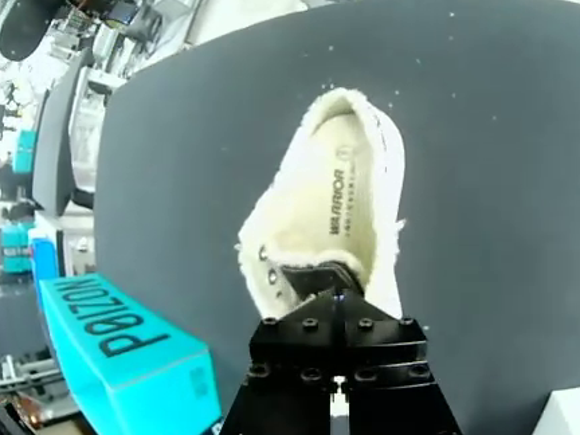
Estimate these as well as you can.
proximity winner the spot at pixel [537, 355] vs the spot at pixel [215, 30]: The spot at pixel [537, 355].
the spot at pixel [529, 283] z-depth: 0.159 metres.
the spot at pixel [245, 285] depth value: 0.297 metres.
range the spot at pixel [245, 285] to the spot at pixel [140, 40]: 2.312 metres.
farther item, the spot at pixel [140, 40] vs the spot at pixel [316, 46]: The spot at pixel [140, 40].
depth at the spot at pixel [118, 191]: 0.460 metres.
